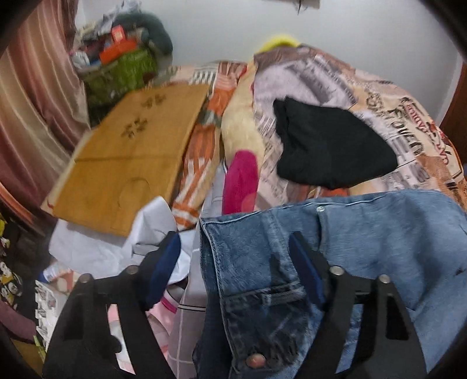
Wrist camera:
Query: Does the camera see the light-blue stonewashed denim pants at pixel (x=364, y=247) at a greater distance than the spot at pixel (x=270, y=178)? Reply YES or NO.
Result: NO
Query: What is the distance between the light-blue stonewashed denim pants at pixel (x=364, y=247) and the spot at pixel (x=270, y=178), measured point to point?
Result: 15.2 centimetres
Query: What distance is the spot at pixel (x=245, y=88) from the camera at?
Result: 46.6 centimetres
